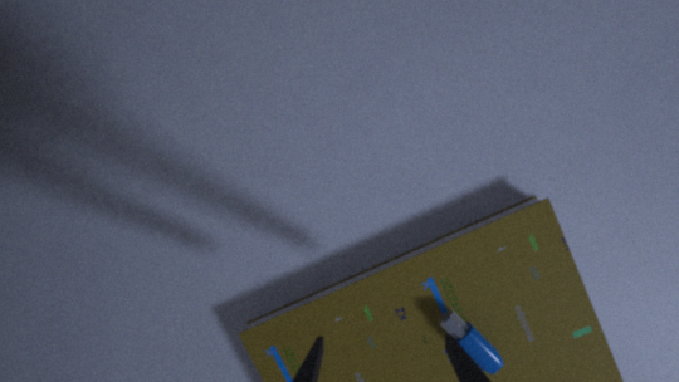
Does the book at column 405, row 338 lie beyond 30 cm of the camera? (Y/N) N.
From the camera, how far is point column 678, row 39? Use a full sentence. The camera is separated from point column 678, row 39 by 18.5 cm.
The plug at column 472, row 342 is how far from the camera? Use a full sentence. Measured from the camera, the plug at column 472, row 342 is 18.6 cm away.
In this picture, how far from the camera is point column 35, row 314? Use a full sentence. Seen from the camera, point column 35, row 314 lies at a depth of 24.7 cm.
